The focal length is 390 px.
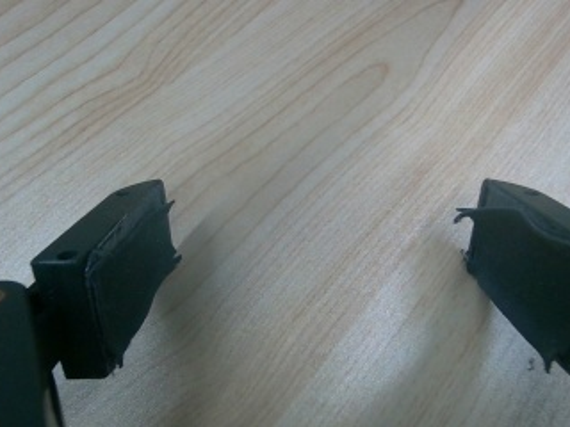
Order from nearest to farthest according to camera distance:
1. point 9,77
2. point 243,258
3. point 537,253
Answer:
point 537,253
point 243,258
point 9,77

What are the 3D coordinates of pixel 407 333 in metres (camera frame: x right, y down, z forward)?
(0.032, 0.032, 0.101)

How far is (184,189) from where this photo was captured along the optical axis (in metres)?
0.117

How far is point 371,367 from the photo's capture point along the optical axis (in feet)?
0.322

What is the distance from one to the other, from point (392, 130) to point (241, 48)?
0.201 ft

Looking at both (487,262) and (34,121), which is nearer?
(487,262)

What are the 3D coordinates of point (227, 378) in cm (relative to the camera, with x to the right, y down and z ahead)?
(-1.5, 4.2, 9.8)

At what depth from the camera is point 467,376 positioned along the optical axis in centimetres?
9.7

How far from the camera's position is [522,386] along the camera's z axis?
9.6 centimetres

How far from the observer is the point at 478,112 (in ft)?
0.410

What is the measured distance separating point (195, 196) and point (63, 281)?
55 mm

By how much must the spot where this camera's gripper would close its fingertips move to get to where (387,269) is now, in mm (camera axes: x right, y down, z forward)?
(16, 9, -5)

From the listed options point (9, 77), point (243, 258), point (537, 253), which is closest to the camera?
point (537, 253)

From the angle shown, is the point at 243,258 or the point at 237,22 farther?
the point at 237,22

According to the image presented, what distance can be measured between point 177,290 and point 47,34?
0.361 feet

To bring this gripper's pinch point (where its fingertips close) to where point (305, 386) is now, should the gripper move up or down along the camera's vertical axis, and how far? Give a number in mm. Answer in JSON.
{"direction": "down", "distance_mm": 37}

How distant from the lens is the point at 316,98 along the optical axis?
128 mm

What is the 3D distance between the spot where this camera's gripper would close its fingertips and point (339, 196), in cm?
1.2

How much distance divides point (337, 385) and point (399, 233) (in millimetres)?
45

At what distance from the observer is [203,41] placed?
139 millimetres

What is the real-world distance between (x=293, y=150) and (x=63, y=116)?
0.251ft

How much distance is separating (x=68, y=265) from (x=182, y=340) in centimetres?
4.6

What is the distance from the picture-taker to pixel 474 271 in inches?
4.10

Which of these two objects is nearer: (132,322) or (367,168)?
(132,322)

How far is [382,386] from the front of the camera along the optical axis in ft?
0.316

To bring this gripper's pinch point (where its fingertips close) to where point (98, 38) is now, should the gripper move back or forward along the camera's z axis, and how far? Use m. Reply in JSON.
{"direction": "forward", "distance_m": 0.028}

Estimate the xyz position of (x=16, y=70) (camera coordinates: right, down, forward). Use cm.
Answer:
(-9.3, -5.0, 13.5)
